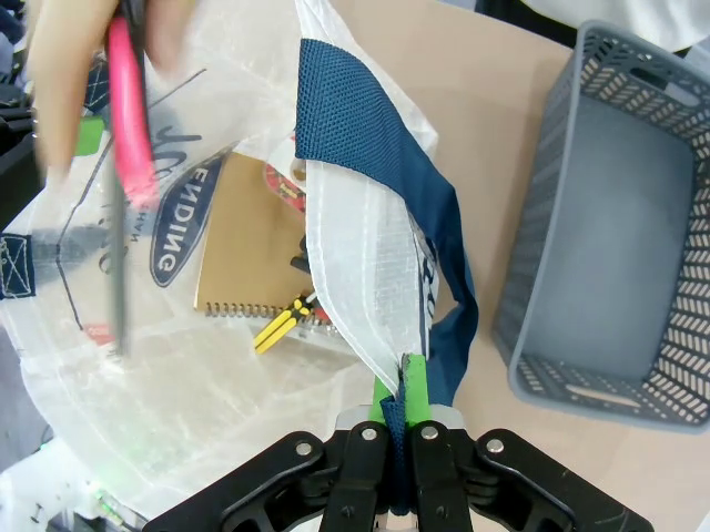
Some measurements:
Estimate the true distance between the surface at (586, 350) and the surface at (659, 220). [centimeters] 17 cm
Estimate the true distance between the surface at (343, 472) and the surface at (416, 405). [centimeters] 4 cm
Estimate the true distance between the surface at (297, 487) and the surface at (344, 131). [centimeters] 9 cm
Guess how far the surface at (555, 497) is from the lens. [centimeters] 7 cm
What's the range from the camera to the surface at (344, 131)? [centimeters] 11 cm
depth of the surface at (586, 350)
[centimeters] 36 cm
